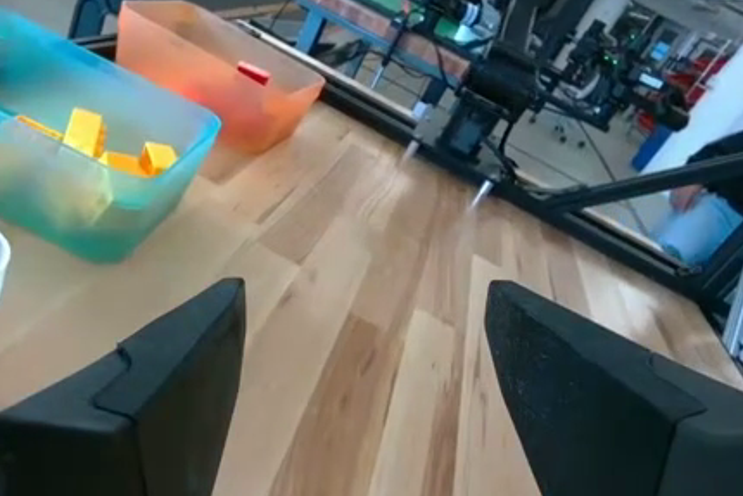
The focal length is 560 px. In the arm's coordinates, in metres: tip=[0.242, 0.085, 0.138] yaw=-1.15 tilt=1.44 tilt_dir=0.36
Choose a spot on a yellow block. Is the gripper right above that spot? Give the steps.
Yellow block: at (92, 127)
Going straight down, the gripper lands: below the picture
Error right in the picture ≈ -0.127 m
Error up in the picture ≈ 0.257 m
Picture right, in the arm's axes = (cos(yaw), sin(yaw)) = (cos(-1.15), sin(-1.15)) = (0.408, -0.913)
Picture up, in the arm's axes = (-sin(yaw), cos(yaw)) = (0.913, 0.408)
Move = error right · picture right + error up · picture up = -0.127 · (0.408, -0.913) + 0.257 · (0.913, 0.408) = (0.183, 0.221) m
New position = tip + move = (0.242, 0.085) + (0.183, 0.221) = (0.425, 0.306) m
Distance to move = √(0.183² + 0.221²) = 0.287 m
Lined up (within 0.02 m)? 0.287 ≥ 0.02, so no
